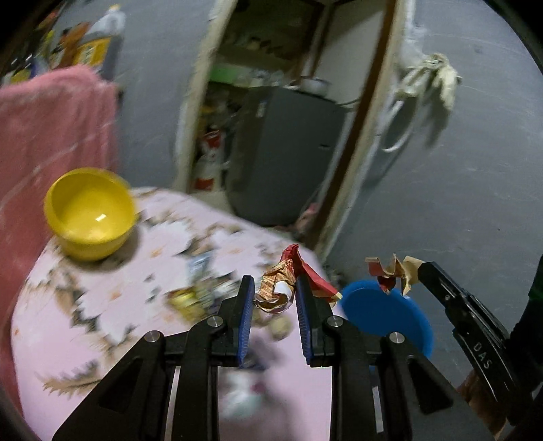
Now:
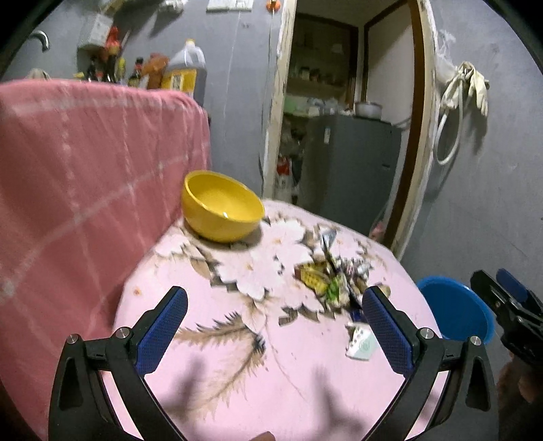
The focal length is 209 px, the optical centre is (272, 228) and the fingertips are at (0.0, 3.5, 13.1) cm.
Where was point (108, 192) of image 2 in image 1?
out of view
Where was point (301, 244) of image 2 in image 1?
[183, 257]
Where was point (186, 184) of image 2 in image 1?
[49, 195]
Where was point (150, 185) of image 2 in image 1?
[22, 198]
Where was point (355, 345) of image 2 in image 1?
[229, 407]
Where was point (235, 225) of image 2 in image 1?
[95, 245]
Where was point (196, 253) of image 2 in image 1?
[61, 281]
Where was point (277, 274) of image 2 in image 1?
[148, 302]
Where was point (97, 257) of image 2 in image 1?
out of view
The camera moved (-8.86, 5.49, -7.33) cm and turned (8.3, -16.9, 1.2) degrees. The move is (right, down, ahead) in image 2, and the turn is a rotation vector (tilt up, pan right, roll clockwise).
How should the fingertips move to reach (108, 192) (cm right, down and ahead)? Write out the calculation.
In image 1: out of view, so can't triangulate
Depth by eye ≈ 17.4 cm
Right of the camera ≈ -18.0 cm
Down from the camera ≈ -4.0 cm
From the fingertips = (right, down, depth) − fingertips = (-18.0, -4.0, 17.4) − (0.0, 3.5, 13.1) = (-18.0, -7.5, 4.3) cm
Would closing now pinch that exact spot? no
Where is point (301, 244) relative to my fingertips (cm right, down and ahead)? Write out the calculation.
In image 1: (183, 257)
Lens distortion: too large to triangulate
Depth by eye ≈ 36.2 cm
Right of the camera = (x − centre x) × depth ÷ focal length = (301 − 272) × 36.2 ÷ 209 = 5.0 cm
Down from the camera = (y − centre y) × depth ÷ focal length = (244 − 228) × 36.2 ÷ 209 = 2.8 cm
From the fingertips = (right, down, depth) − fingertips = (5.0, 2.8, 36.2) − (0.0, 3.5, 13.1) = (5.0, -0.7, 23.1) cm
Would closing now pinch that exact spot? no
